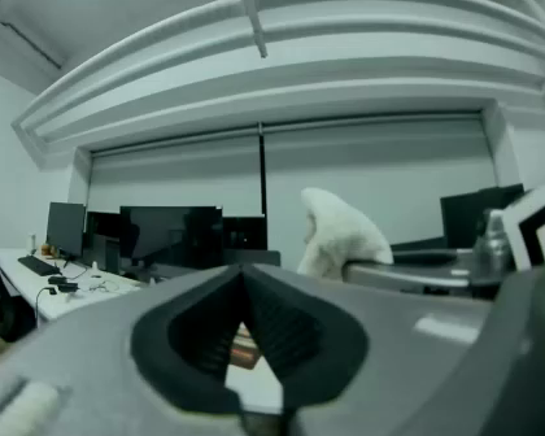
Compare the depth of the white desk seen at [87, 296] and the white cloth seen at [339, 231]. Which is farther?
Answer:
the white desk
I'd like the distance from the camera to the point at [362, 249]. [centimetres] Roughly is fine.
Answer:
15 cm
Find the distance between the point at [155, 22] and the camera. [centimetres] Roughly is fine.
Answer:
83 cm
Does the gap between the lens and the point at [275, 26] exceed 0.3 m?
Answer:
yep
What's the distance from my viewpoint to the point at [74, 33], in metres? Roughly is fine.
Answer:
0.67 m
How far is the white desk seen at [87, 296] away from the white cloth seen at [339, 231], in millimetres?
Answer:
878 mm
